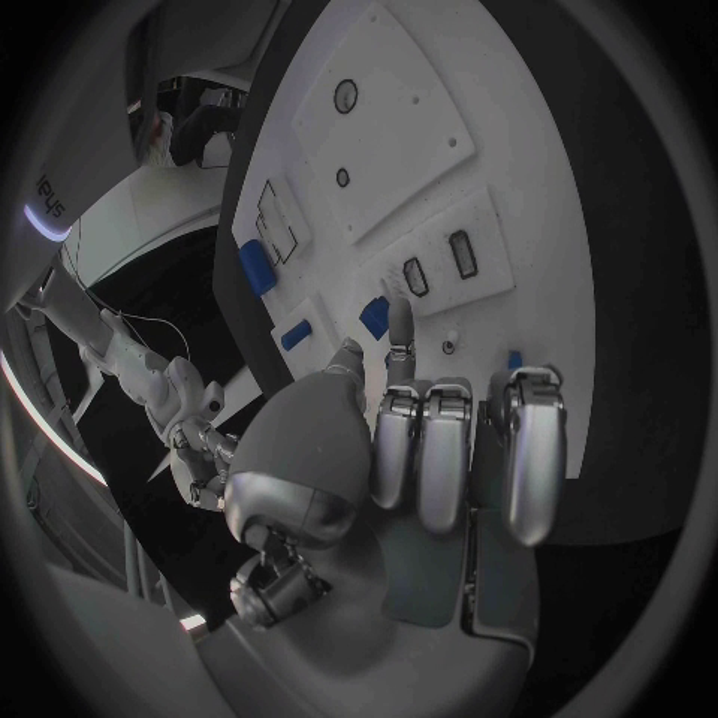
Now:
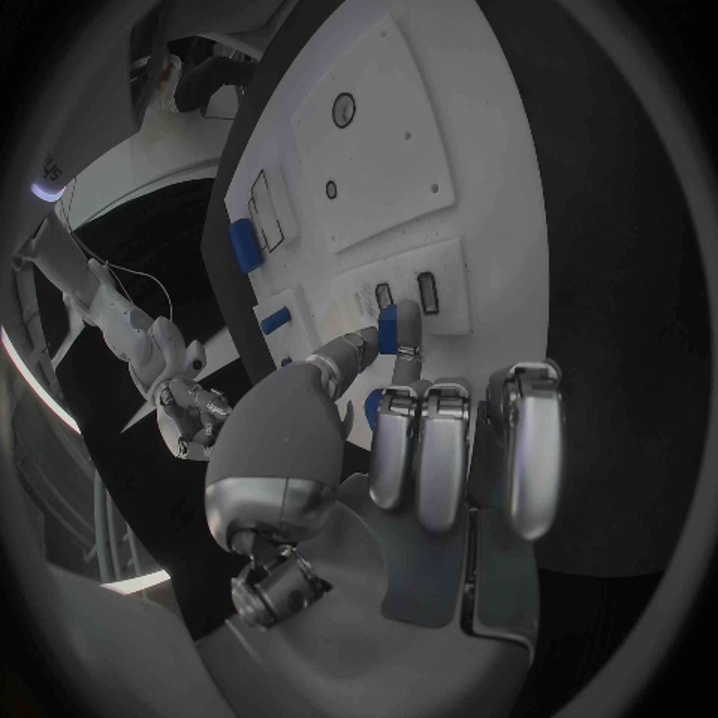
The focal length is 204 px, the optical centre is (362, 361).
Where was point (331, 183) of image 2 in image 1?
[342, 170]
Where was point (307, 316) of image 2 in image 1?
[329, 323]
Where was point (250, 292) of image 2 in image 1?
[266, 316]
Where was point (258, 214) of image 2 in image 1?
[267, 230]
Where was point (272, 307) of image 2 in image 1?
[290, 323]
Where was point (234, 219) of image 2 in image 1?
[242, 243]
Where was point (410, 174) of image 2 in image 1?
[424, 135]
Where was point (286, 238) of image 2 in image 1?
[299, 243]
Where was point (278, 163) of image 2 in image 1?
[283, 173]
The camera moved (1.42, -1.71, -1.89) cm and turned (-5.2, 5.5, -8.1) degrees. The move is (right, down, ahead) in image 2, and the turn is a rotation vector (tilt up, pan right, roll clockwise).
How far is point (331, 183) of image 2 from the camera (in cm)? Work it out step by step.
In image 1: (342, 170)
Lens distortion: too large to triangulate
Depth by eye ≈ 13.4 cm
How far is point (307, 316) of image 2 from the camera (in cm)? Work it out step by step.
In image 1: (329, 323)
Lens distortion: too large to triangulate
Depth by eye ≈ 23.7 cm
